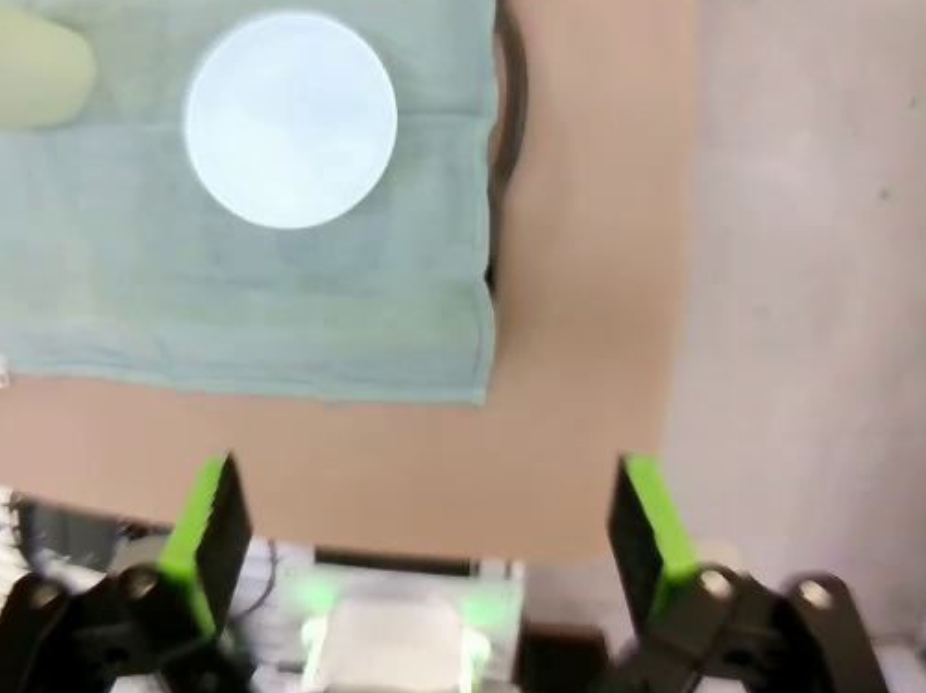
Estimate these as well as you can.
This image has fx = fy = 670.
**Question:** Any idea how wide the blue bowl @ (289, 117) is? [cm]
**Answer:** 11.5 cm

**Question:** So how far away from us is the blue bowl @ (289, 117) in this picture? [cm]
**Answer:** 33.8 cm

